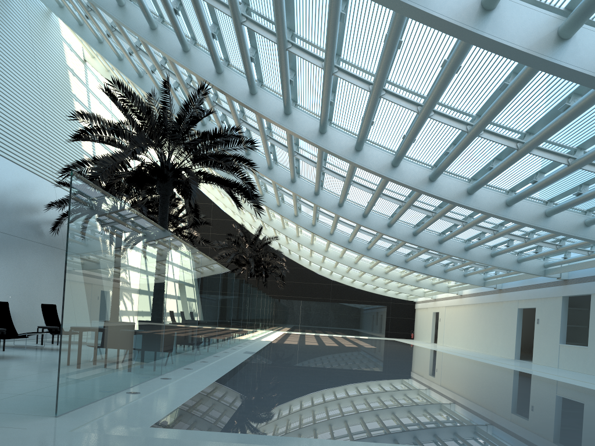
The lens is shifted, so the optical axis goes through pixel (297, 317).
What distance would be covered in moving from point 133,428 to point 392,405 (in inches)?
162

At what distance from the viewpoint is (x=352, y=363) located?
15.2 meters

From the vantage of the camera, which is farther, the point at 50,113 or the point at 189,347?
the point at 50,113

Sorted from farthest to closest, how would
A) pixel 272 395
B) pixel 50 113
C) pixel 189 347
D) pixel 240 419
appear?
pixel 50 113 > pixel 189 347 > pixel 272 395 > pixel 240 419

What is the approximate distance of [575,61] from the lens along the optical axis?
593 centimetres

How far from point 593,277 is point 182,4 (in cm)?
1433

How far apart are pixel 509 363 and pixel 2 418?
59.7 ft

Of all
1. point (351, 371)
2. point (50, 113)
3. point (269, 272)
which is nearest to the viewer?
point (351, 371)

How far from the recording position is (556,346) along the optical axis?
1857cm

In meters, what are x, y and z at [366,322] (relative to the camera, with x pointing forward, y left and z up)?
(41.67, -5.71, -0.44)

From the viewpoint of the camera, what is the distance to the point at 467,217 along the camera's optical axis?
1529 centimetres

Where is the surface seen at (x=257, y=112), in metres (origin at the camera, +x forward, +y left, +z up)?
(12.22, 0.96, 4.93)

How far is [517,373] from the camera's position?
15427mm

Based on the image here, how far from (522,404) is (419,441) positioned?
167 inches

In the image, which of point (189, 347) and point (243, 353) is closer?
point (189, 347)

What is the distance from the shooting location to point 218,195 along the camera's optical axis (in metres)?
36.6

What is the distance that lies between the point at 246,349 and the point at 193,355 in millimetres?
5988

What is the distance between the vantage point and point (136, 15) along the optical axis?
12204 mm

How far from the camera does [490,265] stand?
18.1m

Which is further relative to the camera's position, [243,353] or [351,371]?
[243,353]

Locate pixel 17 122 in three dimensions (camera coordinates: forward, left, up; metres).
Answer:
(17.14, 9.49, 6.60)

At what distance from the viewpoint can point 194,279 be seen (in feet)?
37.9

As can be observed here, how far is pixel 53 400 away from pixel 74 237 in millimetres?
2151
